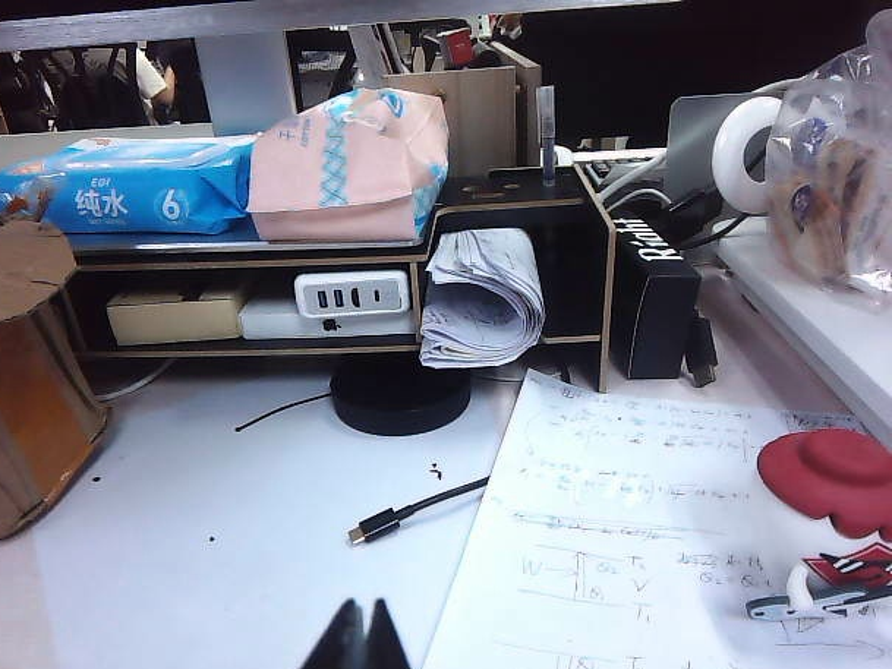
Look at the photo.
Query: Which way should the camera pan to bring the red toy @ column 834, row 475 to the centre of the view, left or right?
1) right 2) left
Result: 1
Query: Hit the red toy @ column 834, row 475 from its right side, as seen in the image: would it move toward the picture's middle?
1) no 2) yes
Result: 2
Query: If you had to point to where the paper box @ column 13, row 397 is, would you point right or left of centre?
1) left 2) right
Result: 1
